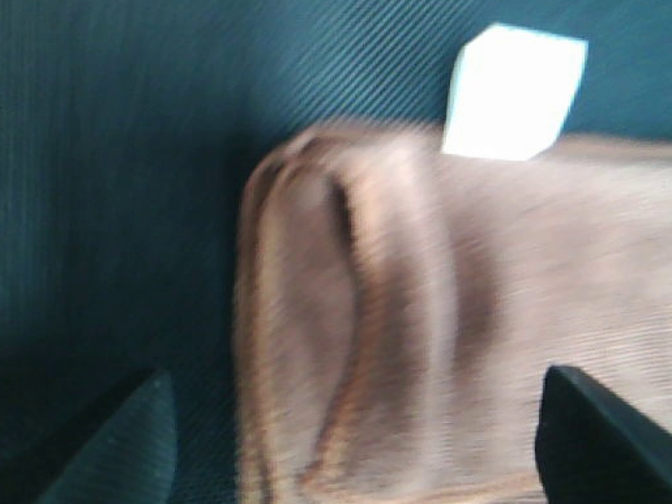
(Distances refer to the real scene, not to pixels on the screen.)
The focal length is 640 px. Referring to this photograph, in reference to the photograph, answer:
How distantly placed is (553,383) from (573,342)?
0.074 m

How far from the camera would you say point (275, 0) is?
148 mm

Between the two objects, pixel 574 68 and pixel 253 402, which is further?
pixel 574 68

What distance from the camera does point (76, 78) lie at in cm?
13.3

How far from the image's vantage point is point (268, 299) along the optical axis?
0.146 metres

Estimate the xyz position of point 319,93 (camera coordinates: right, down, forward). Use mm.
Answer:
(-4, -37, 151)

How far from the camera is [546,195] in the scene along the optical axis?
0.176 m

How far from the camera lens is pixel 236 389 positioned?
0.144m

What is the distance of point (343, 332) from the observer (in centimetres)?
15.2

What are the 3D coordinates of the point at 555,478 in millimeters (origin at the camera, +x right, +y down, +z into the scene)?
(38, 39, 112)

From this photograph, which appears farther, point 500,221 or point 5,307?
point 500,221

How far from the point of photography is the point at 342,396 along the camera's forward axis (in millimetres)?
153

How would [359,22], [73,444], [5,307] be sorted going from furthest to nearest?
1. [359,22]
2. [5,307]
3. [73,444]

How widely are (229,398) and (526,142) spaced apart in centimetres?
10.2

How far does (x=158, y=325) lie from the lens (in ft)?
0.452

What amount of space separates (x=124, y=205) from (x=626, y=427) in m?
0.102

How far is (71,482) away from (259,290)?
69mm

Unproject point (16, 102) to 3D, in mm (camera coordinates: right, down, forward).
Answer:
(-62, -29, 129)

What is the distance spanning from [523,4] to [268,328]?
0.360 feet

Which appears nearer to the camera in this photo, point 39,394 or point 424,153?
point 39,394

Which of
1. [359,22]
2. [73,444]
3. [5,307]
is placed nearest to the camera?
[73,444]

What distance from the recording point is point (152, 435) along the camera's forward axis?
107 millimetres

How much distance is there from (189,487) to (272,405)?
0.024 metres
